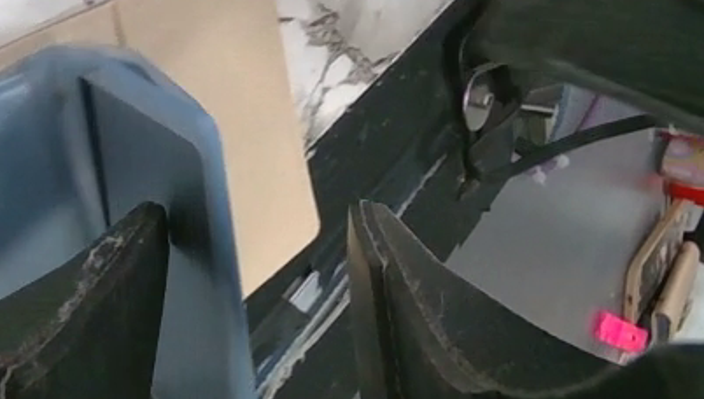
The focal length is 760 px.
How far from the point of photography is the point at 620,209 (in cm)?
67.6

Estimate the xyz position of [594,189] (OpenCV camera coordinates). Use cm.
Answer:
(18.1, -0.9, 58.6)

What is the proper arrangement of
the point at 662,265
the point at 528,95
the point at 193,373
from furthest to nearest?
the point at 662,265 → the point at 528,95 → the point at 193,373

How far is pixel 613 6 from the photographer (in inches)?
5.37

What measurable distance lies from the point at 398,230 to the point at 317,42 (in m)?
0.141

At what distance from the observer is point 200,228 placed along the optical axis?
14.7 centimetres

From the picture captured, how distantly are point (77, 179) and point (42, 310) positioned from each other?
0.280 feet

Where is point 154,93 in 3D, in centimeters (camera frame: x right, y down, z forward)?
(-4.0, -2.1, 15.0)

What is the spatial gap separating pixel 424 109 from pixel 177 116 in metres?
0.200

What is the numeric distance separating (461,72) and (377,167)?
2.66 inches

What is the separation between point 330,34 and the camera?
0.847 feet

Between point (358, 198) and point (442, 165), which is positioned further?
point (442, 165)

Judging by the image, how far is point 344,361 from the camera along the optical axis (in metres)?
0.319

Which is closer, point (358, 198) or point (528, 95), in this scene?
point (358, 198)

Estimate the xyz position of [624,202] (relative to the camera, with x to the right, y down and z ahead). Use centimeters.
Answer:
(23.5, 0.1, 67.8)

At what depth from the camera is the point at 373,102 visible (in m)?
0.294

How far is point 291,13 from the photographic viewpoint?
238 mm

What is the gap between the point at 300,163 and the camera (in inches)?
9.59

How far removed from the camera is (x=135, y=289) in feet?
0.373

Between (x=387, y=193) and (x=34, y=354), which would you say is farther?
(x=387, y=193)

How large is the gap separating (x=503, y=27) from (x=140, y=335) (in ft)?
0.273

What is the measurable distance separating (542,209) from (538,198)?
0.016 meters

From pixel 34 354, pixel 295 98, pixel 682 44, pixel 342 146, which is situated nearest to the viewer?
pixel 34 354
